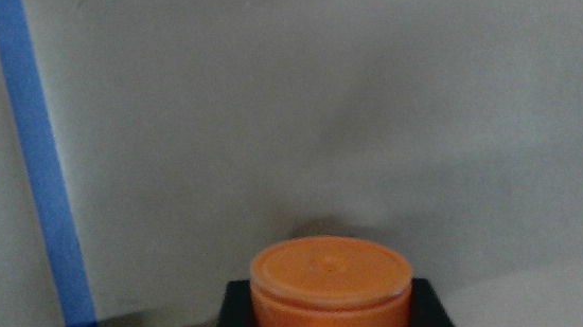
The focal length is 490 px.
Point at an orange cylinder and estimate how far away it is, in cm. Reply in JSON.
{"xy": [331, 295], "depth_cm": 12.6}
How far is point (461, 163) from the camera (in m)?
0.166
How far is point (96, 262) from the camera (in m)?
0.156
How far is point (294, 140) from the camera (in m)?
0.159
